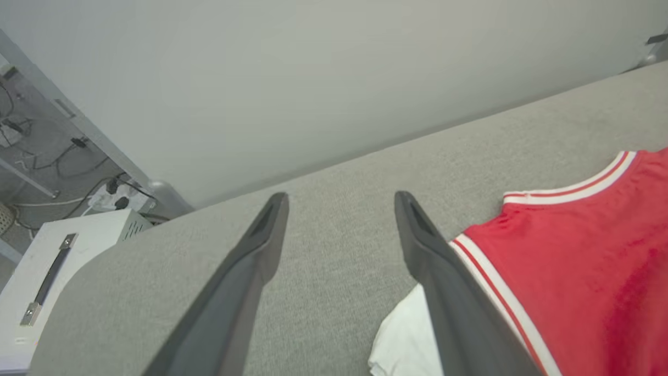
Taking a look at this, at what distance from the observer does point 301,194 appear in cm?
32.6

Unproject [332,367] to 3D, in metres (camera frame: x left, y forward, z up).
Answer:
(0.001, 0.204, -0.137)

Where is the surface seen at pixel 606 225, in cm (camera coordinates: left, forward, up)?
(-24.4, 23.3, -3.4)

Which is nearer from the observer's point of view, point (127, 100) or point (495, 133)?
point (495, 133)

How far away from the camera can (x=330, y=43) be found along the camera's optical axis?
412 mm

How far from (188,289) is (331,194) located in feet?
0.583

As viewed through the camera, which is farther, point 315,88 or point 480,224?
point 315,88

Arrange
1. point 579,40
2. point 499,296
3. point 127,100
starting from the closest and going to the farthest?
1. point 499,296
2. point 127,100
3. point 579,40

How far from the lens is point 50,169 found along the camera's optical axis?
3.459 feet

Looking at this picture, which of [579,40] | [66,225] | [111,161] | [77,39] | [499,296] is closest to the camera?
[499,296]

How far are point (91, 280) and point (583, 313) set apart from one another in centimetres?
48.8

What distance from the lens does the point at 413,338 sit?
0.672 feet

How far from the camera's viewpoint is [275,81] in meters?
0.440

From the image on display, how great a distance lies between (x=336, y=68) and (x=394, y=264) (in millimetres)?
341

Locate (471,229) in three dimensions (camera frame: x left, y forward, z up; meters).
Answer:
(-0.127, 0.248, -0.038)

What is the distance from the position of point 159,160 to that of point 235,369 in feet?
1.818

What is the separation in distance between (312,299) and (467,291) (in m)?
0.192

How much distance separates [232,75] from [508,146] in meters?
0.405

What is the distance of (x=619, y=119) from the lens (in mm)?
329

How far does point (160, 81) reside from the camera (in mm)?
396

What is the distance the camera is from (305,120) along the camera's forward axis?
512 mm

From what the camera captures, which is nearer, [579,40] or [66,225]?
[579,40]

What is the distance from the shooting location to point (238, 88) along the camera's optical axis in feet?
1.426
